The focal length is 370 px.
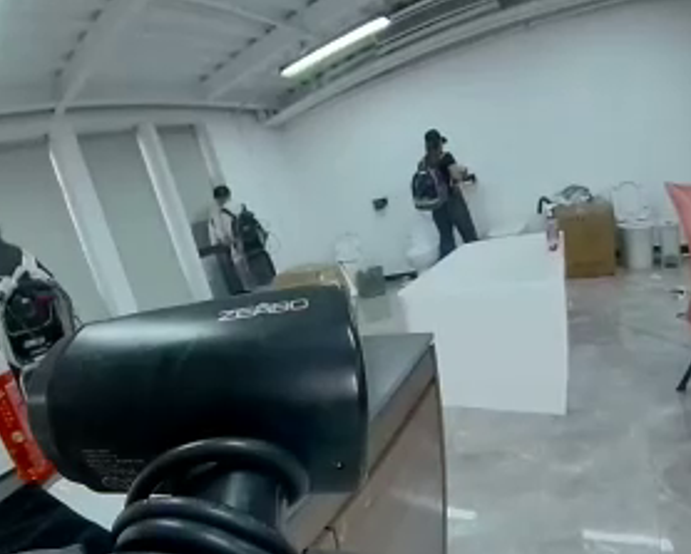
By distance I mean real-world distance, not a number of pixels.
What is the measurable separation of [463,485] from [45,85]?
4.063 meters

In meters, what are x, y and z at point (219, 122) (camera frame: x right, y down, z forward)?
(-1.399, -1.941, 4.465)

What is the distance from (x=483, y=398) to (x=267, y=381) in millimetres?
1965

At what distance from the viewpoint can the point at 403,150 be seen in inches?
183.13

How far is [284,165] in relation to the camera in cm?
535.3

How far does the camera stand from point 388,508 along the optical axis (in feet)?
1.597

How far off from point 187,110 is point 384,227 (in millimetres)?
2723

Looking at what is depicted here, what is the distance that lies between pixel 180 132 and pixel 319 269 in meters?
2.452

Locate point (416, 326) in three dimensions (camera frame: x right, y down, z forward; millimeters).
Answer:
(348, 232, 1921)

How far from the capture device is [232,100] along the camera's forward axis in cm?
446.8

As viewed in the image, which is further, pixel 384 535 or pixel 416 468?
pixel 416 468

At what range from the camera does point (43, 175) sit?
2.701 m

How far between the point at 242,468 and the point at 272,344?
0.038 meters

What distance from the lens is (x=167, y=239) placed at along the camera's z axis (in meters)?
3.660

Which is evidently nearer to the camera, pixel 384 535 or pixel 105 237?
pixel 384 535

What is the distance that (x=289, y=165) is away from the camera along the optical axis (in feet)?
17.668

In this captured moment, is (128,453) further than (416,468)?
No

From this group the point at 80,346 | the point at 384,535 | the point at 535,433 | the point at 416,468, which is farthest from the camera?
the point at 535,433

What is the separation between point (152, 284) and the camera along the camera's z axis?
3381 mm

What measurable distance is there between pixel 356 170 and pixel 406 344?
4.548 meters

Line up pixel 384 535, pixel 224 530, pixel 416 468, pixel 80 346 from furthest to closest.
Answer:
pixel 416 468
pixel 384 535
pixel 80 346
pixel 224 530

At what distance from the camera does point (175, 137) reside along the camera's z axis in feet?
13.215

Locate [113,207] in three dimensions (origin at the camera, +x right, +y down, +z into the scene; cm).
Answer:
(-212.4, -77.3, 317.8)
